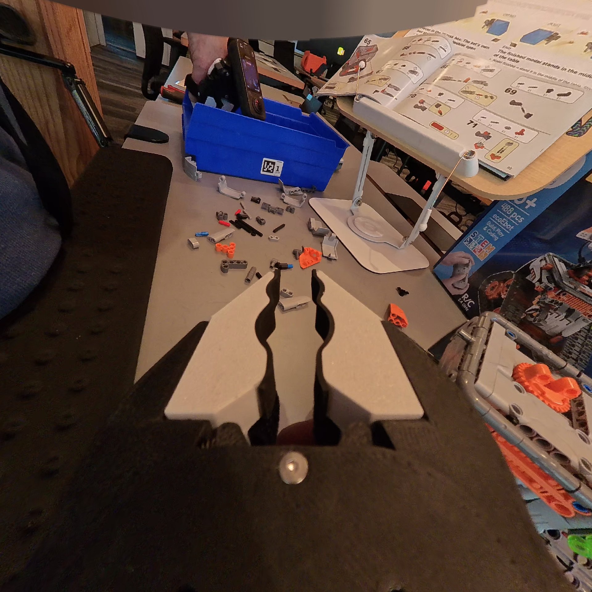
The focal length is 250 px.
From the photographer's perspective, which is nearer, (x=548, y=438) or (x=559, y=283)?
(x=548, y=438)

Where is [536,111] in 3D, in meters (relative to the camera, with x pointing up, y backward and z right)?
(0.211, -0.284, 0.276)

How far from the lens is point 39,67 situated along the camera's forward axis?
488mm

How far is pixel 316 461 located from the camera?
0.051 meters

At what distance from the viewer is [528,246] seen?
313mm

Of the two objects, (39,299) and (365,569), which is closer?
(365,569)

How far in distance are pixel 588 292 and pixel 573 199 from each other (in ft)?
0.353

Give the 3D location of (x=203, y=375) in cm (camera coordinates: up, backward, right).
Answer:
(-2.3, -7.3, -2.7)

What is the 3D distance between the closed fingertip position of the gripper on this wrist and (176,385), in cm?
9.8

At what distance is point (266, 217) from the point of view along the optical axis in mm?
406

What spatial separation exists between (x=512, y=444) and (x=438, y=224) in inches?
25.01

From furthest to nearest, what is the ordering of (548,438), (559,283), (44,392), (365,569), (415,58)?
(415,58), (559,283), (44,392), (548,438), (365,569)

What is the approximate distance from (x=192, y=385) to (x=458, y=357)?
0.504 ft

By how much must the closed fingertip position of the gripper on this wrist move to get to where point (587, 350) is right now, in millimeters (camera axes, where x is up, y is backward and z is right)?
(-71, -101, 297)

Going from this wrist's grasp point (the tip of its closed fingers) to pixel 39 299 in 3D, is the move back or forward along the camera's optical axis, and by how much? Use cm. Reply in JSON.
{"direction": "forward", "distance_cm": 3.5}

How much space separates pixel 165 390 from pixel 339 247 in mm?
372

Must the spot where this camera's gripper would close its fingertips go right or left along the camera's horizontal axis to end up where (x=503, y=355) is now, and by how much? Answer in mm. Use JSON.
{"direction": "right", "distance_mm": 124}

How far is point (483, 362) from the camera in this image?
0.139m

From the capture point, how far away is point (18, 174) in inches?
7.31

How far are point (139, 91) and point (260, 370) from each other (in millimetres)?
4380

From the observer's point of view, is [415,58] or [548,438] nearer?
[548,438]

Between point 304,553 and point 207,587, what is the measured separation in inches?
0.58

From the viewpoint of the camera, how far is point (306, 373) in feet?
0.769

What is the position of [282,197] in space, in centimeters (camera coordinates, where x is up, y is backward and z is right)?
(18.3, -46.1, -2.5)

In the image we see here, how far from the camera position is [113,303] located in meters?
0.204

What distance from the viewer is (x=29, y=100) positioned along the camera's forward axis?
51.7 centimetres

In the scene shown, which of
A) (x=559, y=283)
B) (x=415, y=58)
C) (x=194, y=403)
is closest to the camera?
(x=194, y=403)
